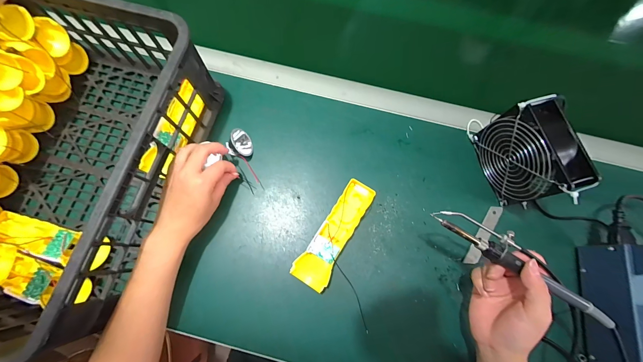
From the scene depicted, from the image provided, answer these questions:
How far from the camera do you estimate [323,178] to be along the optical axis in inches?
17.05

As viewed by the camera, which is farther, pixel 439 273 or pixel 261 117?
pixel 261 117

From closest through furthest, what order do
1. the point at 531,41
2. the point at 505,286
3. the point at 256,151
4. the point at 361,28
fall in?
the point at 505,286, the point at 256,151, the point at 531,41, the point at 361,28

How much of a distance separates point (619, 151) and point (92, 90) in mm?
882

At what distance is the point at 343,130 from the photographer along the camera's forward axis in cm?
45.1

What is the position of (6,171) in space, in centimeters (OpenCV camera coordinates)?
(-45.6, -1.3, 39.2)

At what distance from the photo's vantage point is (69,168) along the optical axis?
419 millimetres

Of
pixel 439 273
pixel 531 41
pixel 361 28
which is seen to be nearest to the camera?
pixel 439 273

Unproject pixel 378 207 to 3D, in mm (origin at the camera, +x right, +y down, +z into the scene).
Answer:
(87, 41, 416)

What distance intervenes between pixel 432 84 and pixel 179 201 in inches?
53.42

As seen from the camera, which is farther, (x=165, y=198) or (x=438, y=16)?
(x=438, y=16)

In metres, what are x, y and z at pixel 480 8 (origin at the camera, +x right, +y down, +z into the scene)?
(0.577, -0.625, 0.981)

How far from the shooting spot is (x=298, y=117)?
45.9cm

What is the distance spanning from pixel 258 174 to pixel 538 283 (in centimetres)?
37.4

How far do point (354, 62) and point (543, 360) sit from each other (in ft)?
4.659

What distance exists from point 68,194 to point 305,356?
42.1 centimetres

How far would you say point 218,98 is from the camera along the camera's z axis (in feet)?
1.454

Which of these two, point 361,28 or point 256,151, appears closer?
point 256,151

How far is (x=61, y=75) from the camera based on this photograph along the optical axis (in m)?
0.413

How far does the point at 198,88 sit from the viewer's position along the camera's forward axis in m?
0.391

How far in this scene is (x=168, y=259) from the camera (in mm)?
338

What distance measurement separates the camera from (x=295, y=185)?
42.6cm

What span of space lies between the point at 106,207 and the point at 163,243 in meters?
0.082
